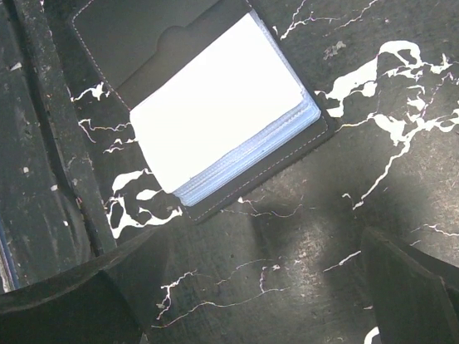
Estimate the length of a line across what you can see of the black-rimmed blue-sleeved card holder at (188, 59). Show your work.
Physical size ≈ 9.8 cm
Opposite edges: (130, 119), (267, 30)
Size in the image = √((267 − 130)² + (119 − 30)²) = 163 px
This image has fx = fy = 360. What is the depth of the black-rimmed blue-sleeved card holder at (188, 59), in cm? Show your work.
Distance = focal length × physical size / size in the image = 360 × 9.8 / 163 = 21.6 cm
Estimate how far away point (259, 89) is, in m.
0.197
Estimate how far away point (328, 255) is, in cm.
20.1
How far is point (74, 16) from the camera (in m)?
0.244
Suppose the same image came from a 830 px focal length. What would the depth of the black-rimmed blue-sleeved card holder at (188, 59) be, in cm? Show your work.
Distance = focal length × physical size / size in the image = 830 × 9.8 / 163 = 49.9 cm
